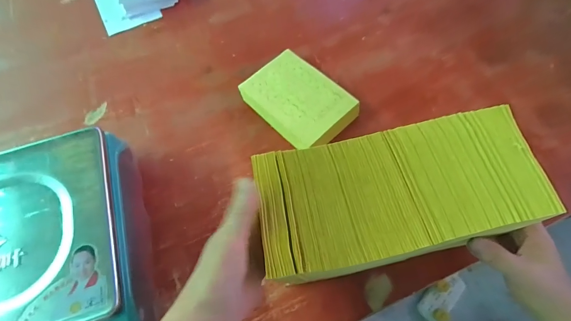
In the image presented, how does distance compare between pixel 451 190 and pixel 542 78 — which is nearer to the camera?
pixel 451 190

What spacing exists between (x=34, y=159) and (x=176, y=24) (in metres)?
0.37

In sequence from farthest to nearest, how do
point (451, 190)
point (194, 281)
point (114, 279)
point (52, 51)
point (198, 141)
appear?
1. point (52, 51)
2. point (198, 141)
3. point (114, 279)
4. point (451, 190)
5. point (194, 281)

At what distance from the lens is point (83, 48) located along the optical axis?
58.3 centimetres

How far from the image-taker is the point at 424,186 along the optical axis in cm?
28.0

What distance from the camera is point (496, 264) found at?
31.4 cm

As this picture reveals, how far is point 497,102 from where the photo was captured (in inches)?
19.72

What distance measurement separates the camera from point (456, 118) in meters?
0.31

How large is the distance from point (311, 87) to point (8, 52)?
1.954ft

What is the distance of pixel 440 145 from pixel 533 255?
6.04 inches

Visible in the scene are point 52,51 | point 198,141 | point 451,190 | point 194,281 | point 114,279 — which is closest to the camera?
point 194,281

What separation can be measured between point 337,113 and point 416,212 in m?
0.23

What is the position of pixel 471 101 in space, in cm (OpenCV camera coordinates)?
(30.9, -9.9, 50.3)

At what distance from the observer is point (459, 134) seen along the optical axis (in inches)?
11.88

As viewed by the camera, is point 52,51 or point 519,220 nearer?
point 519,220

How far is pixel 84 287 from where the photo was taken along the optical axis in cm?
30.5

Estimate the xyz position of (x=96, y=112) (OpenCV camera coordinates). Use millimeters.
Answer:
(-323, -83, 517)

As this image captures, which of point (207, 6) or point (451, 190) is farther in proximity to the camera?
point (207, 6)

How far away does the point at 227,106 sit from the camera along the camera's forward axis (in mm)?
519

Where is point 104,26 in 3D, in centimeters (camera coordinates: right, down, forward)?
(-36.4, -27.0, 60.7)

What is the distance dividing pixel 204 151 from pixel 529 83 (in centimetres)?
55.8

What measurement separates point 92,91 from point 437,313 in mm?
1257

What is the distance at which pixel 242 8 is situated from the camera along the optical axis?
0.62m
